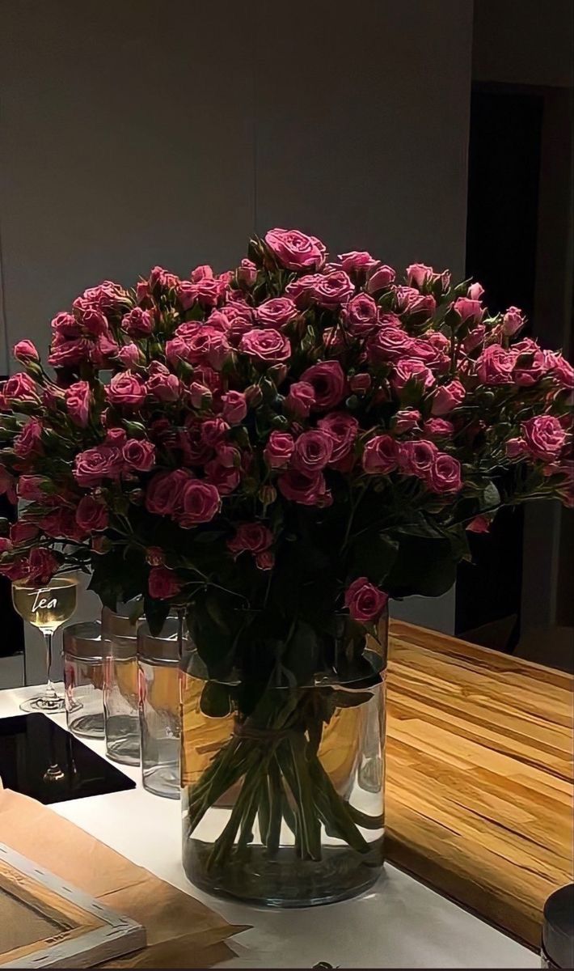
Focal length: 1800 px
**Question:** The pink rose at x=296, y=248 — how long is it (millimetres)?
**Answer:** 58 mm

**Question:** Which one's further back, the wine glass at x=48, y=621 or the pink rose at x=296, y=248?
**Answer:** the wine glass

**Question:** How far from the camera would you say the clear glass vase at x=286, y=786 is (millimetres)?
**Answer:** 1685 mm

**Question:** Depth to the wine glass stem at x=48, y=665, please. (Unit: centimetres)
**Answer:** 217.1 cm

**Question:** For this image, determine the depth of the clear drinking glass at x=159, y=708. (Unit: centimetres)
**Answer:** 191.3 cm

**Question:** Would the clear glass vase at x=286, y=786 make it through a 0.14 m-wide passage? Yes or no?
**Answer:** no

